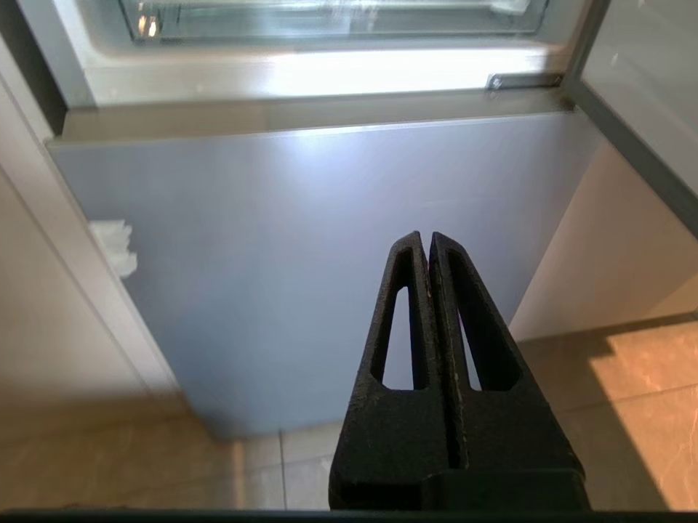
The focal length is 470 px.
1. Let me check the distance from the surface at (18, 404) to the surface at (121, 309).
Best guess: 37.3 centimeters.
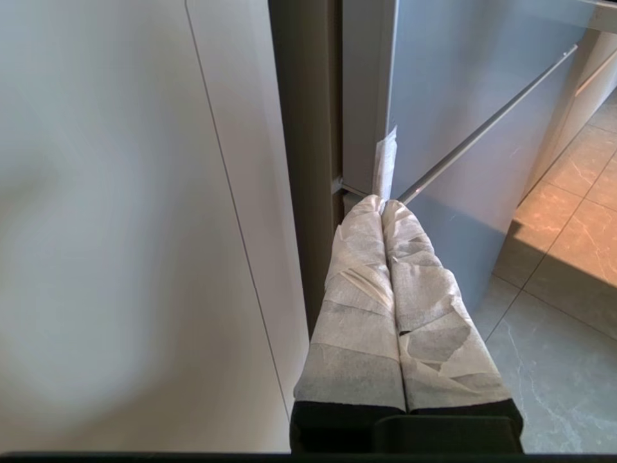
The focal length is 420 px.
2. Let me check the distance from the surface at (37, 391) to the surface at (532, 314).
Best guess: 128.7 centimeters.
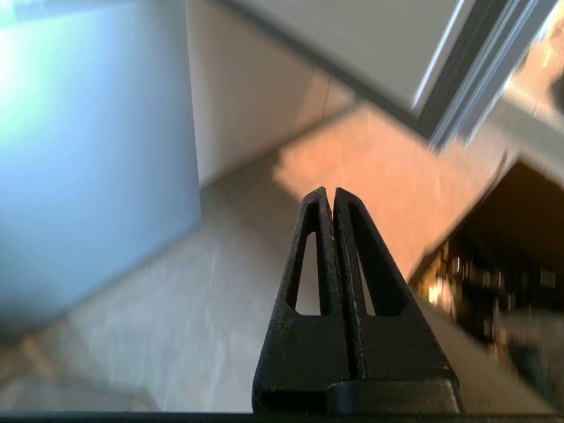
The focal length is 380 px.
3. Let me check the distance from the surface at (208, 329) to the surface at (94, 351).
Best guess: 29.6 centimeters.
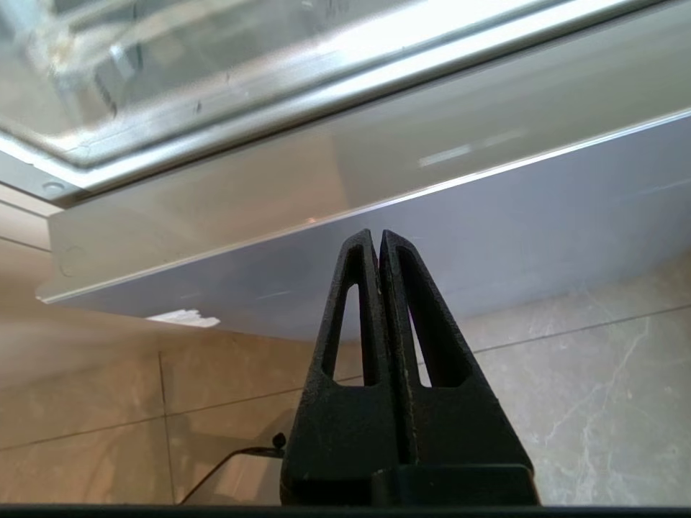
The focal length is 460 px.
4. Let me check the distance from the surface at (304, 191) to the surface at (514, 357).
Best guess: 82.5 centimeters.
